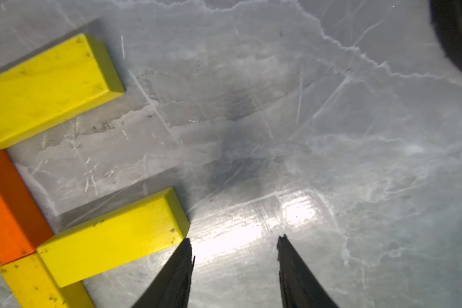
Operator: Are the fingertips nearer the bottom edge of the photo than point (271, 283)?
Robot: Nope.
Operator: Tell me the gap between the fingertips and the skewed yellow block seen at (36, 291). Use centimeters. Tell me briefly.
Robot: My estimate: 14 cm.
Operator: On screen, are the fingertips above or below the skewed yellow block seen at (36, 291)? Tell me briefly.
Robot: In the photo, the fingertips are above the skewed yellow block seen at (36, 291).
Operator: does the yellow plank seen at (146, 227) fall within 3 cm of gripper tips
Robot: nope
